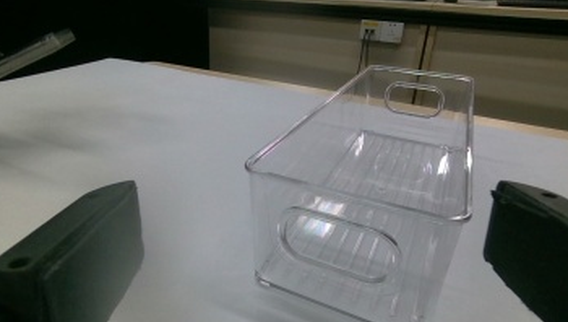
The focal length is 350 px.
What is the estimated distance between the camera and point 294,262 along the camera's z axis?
0.583 ft

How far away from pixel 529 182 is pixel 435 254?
22.8cm

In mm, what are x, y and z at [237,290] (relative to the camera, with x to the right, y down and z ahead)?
(-26, 72, 194)

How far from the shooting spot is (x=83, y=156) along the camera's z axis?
328 mm

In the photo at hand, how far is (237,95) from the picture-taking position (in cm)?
50.6

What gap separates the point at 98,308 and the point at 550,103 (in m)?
1.66

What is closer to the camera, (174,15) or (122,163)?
(122,163)

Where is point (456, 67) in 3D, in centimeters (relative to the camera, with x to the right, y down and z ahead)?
(68.9, -37.2, 141.6)

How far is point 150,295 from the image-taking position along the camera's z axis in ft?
0.62

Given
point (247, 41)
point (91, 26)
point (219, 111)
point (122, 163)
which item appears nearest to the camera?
point (122, 163)

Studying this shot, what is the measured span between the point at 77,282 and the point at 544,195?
3.82 inches

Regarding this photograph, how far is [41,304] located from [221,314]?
139 millimetres

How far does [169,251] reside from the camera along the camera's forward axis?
219 mm

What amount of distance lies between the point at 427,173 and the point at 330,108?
0.389 ft

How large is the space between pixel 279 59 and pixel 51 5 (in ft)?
3.28

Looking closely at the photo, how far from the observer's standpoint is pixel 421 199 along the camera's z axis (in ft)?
0.91

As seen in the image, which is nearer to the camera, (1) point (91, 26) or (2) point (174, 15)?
(1) point (91, 26)

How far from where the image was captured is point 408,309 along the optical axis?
0.524 feet

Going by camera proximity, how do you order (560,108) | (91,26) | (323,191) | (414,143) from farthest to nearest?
(560,108), (91,26), (414,143), (323,191)

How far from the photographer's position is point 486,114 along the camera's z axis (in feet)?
4.74

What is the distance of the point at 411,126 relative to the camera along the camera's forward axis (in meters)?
0.37

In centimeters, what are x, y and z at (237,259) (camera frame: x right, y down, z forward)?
(-2.8, 6.0, 21.5)
